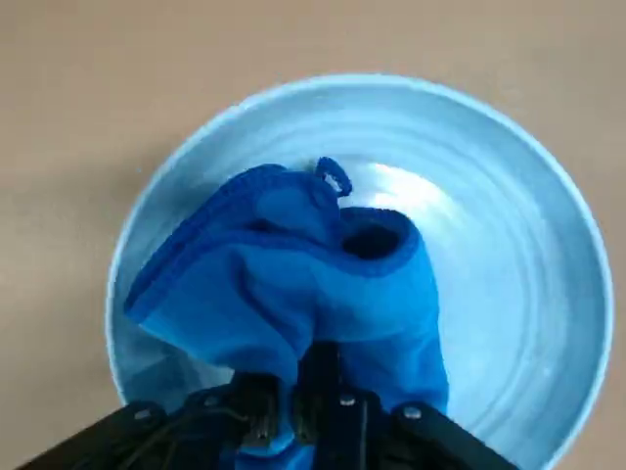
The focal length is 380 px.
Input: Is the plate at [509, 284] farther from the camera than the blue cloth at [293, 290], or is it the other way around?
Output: the plate
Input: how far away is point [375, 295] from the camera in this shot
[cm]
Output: roughly 13.0 centimetres
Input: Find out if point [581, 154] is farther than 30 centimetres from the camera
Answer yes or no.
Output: no
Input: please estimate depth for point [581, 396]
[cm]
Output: roughly 15.2 centimetres
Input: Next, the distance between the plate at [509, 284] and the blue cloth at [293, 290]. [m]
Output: roughly 0.096 metres
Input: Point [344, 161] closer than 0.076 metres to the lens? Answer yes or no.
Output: no
